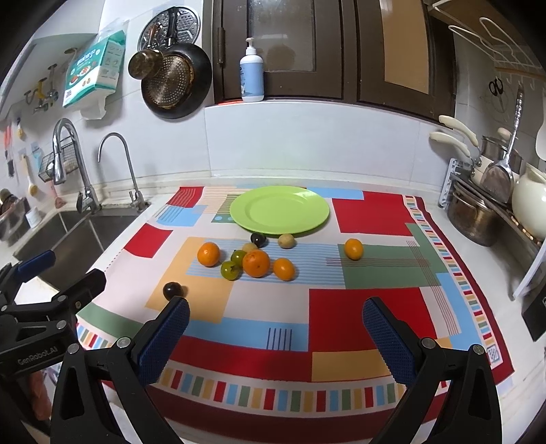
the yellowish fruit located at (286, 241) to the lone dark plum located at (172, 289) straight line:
0.202 m.
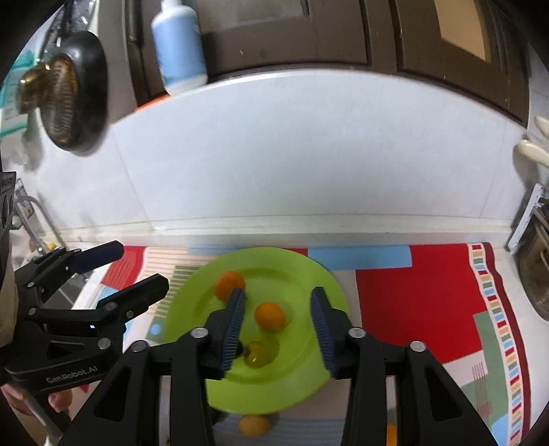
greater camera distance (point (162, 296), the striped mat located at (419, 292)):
The striped mat located at (419, 292).
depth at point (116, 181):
0.276 m.
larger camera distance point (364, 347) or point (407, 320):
Point (407, 320).
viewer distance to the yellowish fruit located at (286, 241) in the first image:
0.361 m.
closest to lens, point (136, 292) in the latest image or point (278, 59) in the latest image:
Point (136, 292) in the latest image.
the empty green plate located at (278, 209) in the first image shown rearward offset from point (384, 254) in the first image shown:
0.128 m.
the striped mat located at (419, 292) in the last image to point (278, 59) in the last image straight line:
0.361 m.
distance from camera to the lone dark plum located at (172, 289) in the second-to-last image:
0.265 m.
